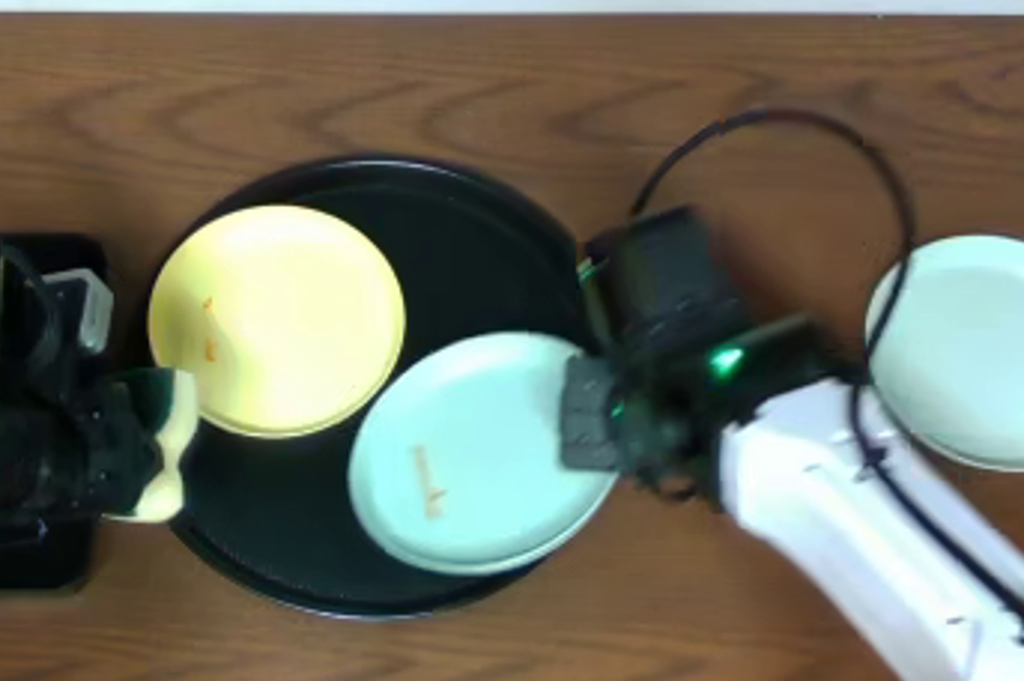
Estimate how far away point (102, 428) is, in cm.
69.4
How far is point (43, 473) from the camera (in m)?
0.67
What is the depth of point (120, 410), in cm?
69.1
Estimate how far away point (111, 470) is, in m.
0.69
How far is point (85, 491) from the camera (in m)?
0.70
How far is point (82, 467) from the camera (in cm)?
69.9
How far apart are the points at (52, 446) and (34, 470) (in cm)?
1.7
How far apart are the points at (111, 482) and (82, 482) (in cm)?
1.8
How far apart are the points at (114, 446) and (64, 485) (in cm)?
3.3
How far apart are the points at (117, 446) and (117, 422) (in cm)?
1.2
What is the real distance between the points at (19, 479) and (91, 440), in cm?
5.2
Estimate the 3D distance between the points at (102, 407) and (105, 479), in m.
0.04
